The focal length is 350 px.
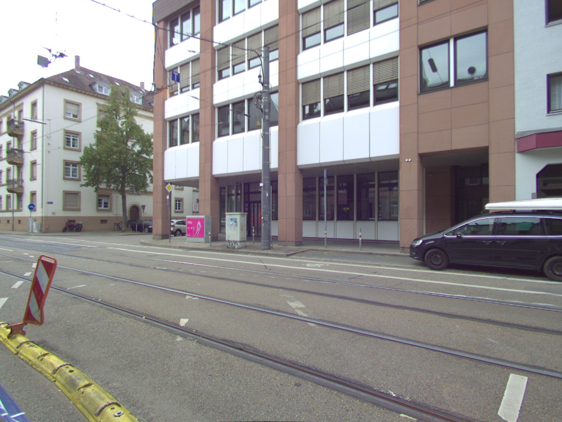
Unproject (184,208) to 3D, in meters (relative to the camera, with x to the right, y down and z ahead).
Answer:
(-13.88, -0.31, 50.10)

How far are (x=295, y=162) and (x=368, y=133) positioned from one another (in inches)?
147

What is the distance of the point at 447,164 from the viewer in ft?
53.4

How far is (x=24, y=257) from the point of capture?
13223 mm

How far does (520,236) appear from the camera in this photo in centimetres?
955

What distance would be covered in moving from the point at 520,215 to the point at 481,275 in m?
1.88

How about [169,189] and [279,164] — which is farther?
[169,189]

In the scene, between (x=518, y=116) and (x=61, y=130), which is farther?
(x=61, y=130)

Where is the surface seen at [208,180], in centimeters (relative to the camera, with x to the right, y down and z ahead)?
(-425, -173, 2047)

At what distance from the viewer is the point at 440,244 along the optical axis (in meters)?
10.7

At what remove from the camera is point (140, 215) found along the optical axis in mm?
43195

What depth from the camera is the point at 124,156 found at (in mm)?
33117

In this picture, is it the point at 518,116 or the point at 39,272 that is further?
the point at 518,116

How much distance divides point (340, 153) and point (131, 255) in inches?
392

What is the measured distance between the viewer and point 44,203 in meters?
34.6

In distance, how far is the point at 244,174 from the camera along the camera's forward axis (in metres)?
19.1

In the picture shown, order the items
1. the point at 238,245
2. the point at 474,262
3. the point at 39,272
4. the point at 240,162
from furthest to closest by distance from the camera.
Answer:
the point at 240,162
the point at 238,245
the point at 474,262
the point at 39,272

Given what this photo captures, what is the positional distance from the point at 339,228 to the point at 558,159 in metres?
10.5

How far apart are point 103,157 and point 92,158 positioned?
1.02m

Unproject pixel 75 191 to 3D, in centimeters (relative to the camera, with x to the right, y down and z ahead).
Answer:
(-2222, -209, 3705)

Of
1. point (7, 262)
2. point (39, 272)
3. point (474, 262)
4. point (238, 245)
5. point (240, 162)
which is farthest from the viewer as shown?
point (240, 162)

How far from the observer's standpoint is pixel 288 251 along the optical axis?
15344mm

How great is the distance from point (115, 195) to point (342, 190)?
100ft
